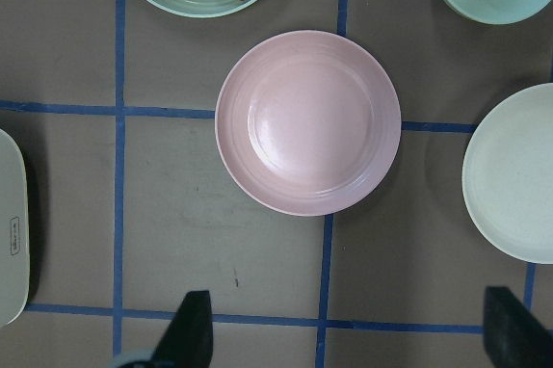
Input: vertically in the picture, does the cream plate at (539, 175) go down or up to reach the pink plate at (308, 119)?
(1) up (2) down
Output: 1
Input: Pick the cream plate at (539, 175) as your reference: is the pink plate at (308, 119) to the left or to the right in the frame?
(1) left (2) right
Output: 1
